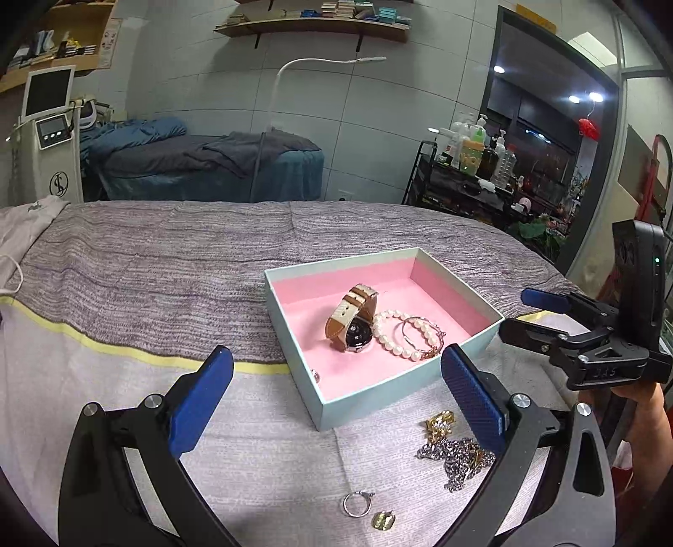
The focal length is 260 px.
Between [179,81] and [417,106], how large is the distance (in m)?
1.80

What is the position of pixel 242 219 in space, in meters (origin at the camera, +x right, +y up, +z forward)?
(-0.167, 0.093, 0.437)

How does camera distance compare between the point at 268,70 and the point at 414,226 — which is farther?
the point at 268,70

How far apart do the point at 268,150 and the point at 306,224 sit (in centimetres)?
58.6

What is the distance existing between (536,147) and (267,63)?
4.54m

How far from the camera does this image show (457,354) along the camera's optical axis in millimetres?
97

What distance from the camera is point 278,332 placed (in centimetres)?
22.2

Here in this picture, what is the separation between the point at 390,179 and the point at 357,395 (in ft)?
4.64

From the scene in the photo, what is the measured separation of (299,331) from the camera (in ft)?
0.81

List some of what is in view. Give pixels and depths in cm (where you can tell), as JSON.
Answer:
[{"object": "tan-strap watch", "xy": [351, 322]}, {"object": "silver ring", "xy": [356, 503]}, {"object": "pink-lined box", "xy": [370, 398], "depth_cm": 16.0}, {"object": "thin bangle", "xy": [421, 333]}, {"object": "bed", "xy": [147, 261], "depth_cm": 28.2}, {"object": "pearl bracelet", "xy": [389, 337]}]

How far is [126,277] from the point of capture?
0.25m

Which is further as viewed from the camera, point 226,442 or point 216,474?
point 226,442

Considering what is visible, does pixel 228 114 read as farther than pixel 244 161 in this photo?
Yes

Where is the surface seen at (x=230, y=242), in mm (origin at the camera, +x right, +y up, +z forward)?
(-158, 44, 363)

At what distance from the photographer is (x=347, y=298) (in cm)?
21.4

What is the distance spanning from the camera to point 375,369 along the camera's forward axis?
0.724 feet

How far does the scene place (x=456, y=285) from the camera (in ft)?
0.89

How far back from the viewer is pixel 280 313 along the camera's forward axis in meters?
0.20
